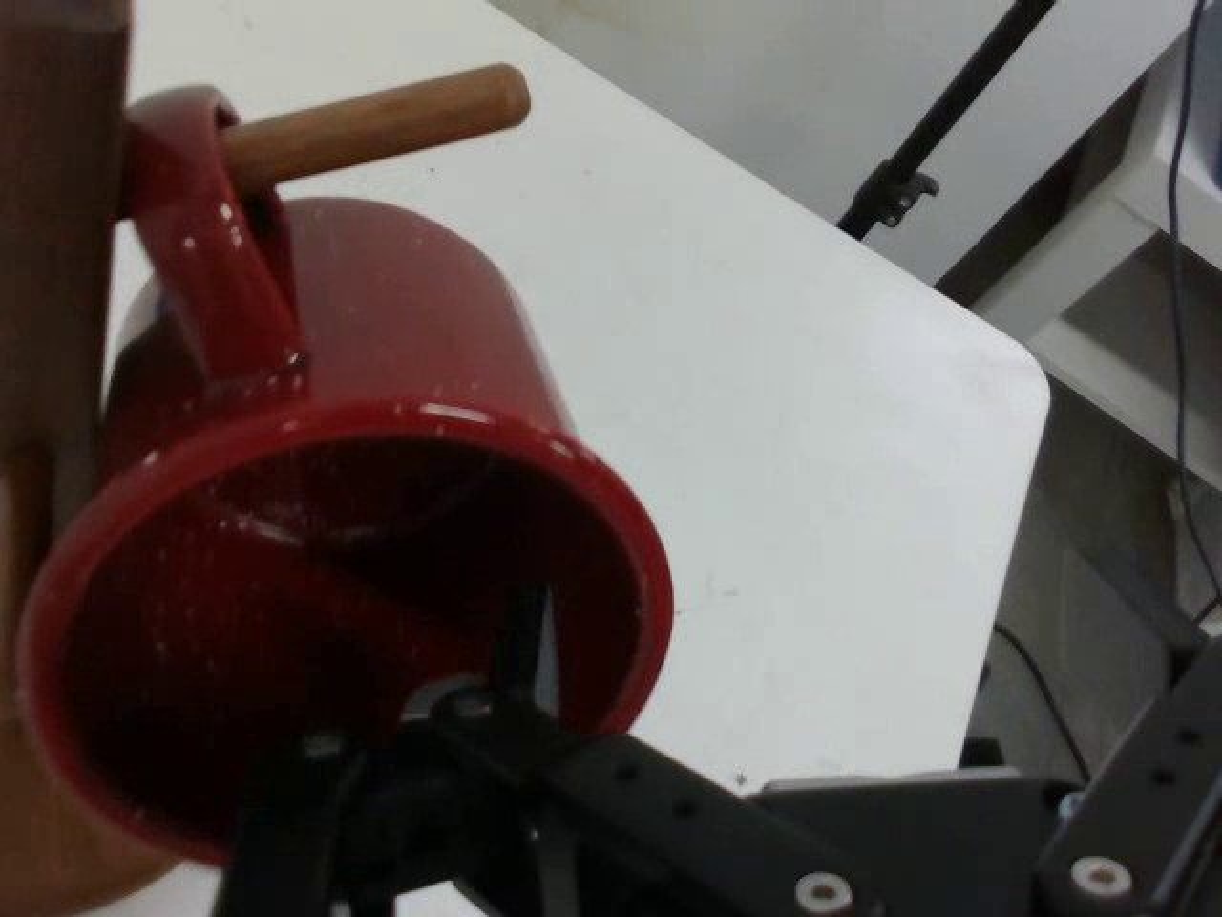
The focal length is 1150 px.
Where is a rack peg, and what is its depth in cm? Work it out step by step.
Location: (382, 117)
Edge pixels: (228, 163), (526, 86)
Apparent size = √((526 − 228)² + (163 − 86)²) = 308 px
Real size ≈ 4.5 cm
Distance = focal length × real size / apparent size = 1150 × 4.5 / 308 = 16.8 cm
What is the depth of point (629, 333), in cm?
53.3
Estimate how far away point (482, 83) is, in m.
0.171
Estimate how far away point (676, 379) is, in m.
0.531
